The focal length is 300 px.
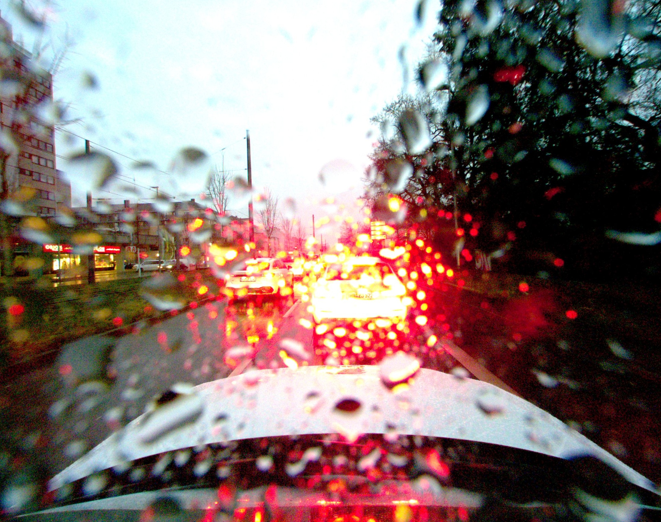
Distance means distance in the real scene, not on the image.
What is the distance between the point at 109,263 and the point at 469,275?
65887mm

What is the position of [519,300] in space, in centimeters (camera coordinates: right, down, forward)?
(485, 99, 756)

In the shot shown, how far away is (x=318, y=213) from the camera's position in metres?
6.22

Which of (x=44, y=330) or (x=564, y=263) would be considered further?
(x=564, y=263)

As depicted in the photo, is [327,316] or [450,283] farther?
[450,283]

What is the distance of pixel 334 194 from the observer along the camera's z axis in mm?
36454

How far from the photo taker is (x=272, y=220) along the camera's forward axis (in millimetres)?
24568

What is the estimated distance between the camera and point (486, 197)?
30.0 feet

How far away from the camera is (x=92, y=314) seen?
774 centimetres

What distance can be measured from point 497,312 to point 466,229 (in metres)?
8.17

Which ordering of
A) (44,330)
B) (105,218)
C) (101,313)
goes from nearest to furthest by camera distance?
(44,330) → (101,313) → (105,218)

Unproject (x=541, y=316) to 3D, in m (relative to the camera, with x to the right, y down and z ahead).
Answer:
(4.63, 1.19, 6.44)

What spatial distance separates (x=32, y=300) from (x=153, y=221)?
23081mm

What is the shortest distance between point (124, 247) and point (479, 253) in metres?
59.4

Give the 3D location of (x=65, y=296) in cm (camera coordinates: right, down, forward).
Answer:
(-1086, 143, 1251)

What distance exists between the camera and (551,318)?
6.20 metres

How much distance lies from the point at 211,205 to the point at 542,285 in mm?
13805

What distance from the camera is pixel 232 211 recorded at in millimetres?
15384

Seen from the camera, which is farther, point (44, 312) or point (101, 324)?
point (44, 312)

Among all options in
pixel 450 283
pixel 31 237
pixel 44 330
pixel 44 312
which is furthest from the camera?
pixel 31 237

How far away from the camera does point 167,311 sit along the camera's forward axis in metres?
7.85

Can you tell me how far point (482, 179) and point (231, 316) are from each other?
30.4ft

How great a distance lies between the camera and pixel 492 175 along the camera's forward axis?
917cm
